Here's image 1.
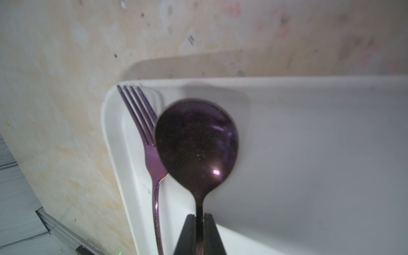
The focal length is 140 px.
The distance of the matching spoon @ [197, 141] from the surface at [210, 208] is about 45 mm.
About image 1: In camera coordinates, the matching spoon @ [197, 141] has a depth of 73 mm.
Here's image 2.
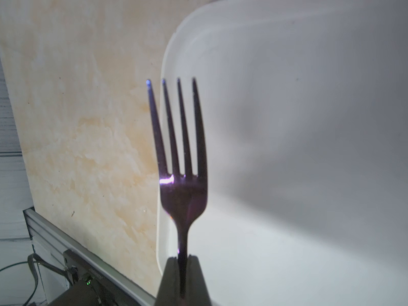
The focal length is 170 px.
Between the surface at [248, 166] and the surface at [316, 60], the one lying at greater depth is the surface at [248, 166].
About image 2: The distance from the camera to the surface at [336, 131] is 95 mm.
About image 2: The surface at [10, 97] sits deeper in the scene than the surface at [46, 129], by 39 mm.
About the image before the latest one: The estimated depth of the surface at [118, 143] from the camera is 108 mm.
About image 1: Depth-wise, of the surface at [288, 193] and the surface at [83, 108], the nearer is the surface at [288, 193].
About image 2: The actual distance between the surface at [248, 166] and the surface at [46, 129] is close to 310 mm.
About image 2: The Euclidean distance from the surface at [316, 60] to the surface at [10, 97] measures 464 mm.
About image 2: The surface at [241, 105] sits 110 mm from the camera.
